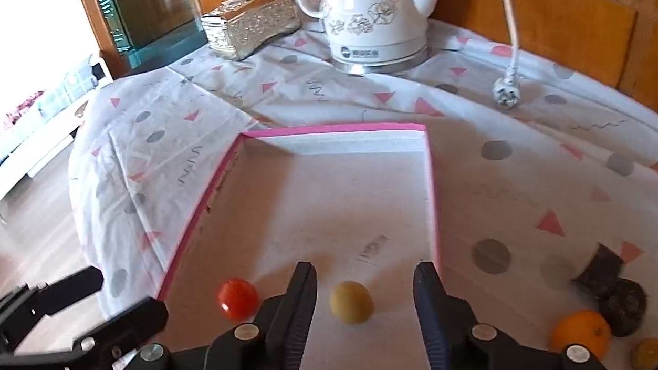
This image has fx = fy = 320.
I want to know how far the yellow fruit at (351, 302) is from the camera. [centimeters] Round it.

18 centimetres

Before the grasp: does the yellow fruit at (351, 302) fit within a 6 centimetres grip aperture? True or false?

true

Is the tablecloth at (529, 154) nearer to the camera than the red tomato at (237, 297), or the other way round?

the red tomato

